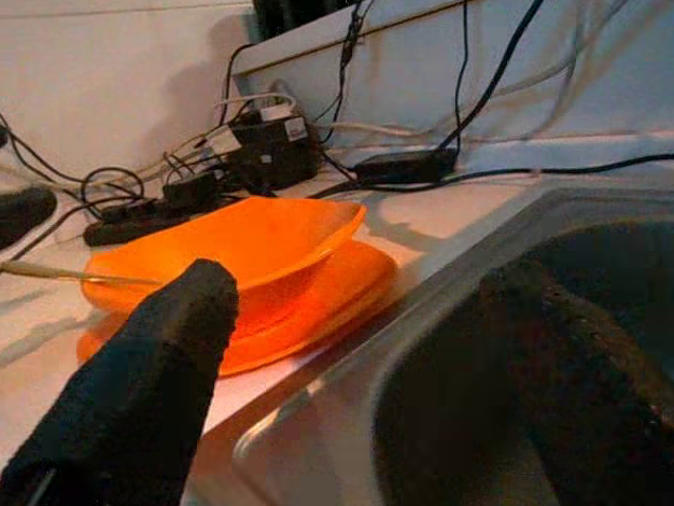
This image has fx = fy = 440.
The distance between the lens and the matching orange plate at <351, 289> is 30.5cm.
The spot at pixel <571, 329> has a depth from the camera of 7.3cm.
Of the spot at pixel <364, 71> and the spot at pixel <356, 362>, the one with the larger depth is the spot at pixel <364, 71>.
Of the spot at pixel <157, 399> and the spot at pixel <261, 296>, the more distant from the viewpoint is the spot at pixel <261, 296>.
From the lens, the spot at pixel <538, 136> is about 48.2cm away.
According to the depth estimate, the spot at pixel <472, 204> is 45.1cm from the camera.
